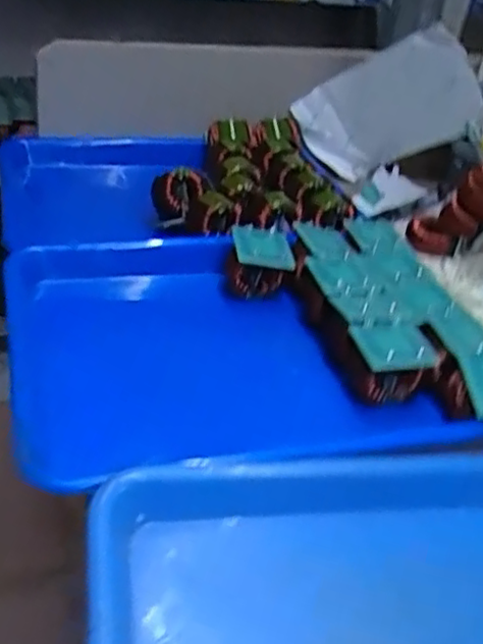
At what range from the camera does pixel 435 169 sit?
82.1 cm

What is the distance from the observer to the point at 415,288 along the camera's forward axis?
52.8cm

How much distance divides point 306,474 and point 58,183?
1.676 feet

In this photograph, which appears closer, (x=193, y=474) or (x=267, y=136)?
(x=193, y=474)

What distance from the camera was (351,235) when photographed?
620 mm

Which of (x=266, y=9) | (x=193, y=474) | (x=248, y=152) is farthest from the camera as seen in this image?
(x=266, y=9)

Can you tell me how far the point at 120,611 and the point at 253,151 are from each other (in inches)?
21.82

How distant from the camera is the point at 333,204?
63.7 centimetres

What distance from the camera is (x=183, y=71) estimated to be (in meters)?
0.950

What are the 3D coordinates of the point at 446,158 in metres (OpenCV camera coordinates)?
(0.235, -0.187, 0.800)

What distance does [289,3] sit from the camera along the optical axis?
1452 millimetres

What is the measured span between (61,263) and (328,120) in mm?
426

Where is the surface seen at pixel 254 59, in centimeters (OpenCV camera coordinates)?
(1.6, -32.3, 86.0)

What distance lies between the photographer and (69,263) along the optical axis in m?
0.553

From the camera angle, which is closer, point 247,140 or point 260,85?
point 247,140

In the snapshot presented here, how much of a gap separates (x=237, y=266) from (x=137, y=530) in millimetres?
249

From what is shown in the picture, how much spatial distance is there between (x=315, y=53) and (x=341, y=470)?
57.7 centimetres

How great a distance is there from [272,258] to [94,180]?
306 mm

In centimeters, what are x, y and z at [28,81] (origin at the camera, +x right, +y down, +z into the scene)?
(-51.8, -58.5, 169.4)

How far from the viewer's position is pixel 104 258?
565 millimetres

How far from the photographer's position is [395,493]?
0.382 m

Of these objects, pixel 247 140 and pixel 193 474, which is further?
pixel 247 140

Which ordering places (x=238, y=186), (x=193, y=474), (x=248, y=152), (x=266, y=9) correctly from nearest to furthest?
1. (x=193, y=474)
2. (x=238, y=186)
3. (x=248, y=152)
4. (x=266, y=9)
